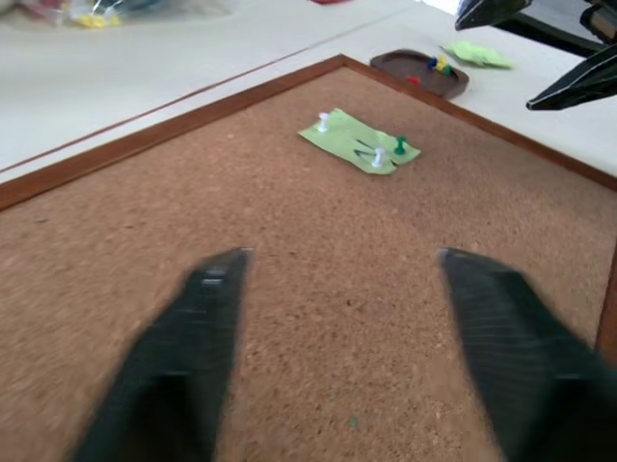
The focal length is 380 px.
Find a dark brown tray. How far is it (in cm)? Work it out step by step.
Position in the image: (386, 64)
Edges: (382, 54), (465, 89)
Apparent span = √((465 - 382)² + (89 - 54)²) = 90 px
Physical span ≈ 9.5 cm
Depth = focal length · physical span / apparent span = 380 · 9.5 / 90 = 40.1 cm
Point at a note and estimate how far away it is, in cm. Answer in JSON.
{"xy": [359, 141], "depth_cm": 27.2}
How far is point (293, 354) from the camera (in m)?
0.156
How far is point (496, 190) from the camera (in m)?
0.259
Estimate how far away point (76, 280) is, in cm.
16.4
